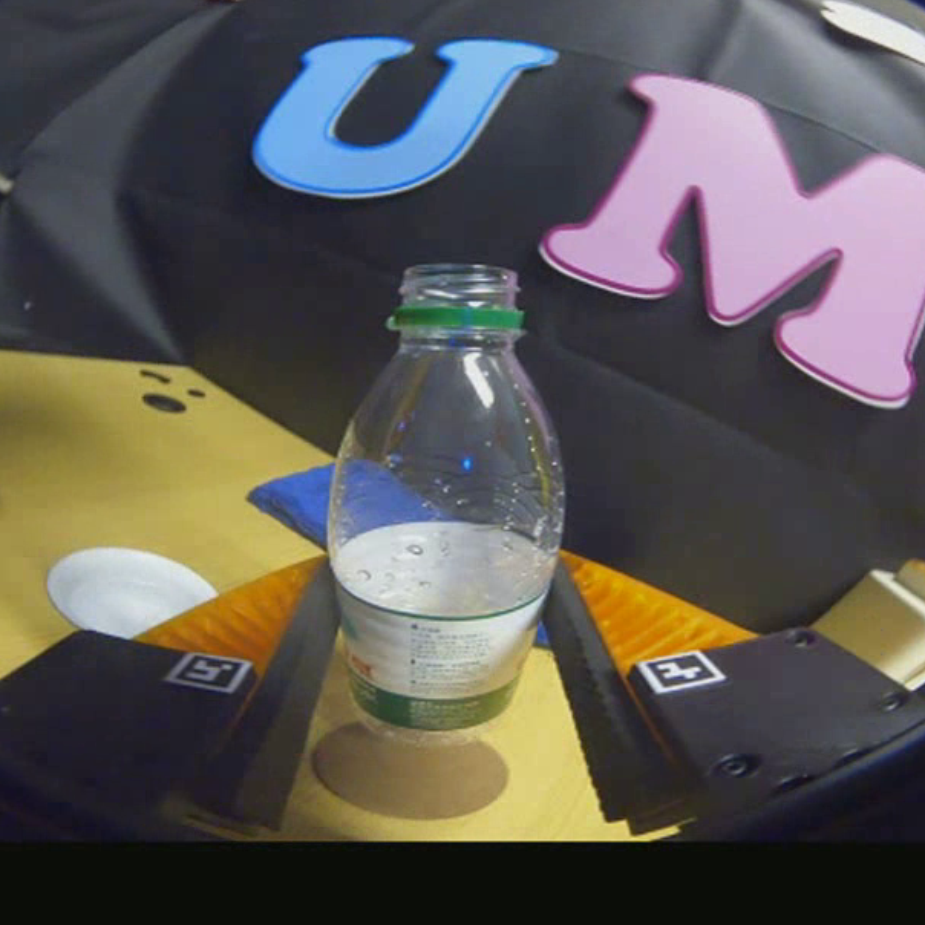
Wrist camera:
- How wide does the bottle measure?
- ~5.8 centimetres
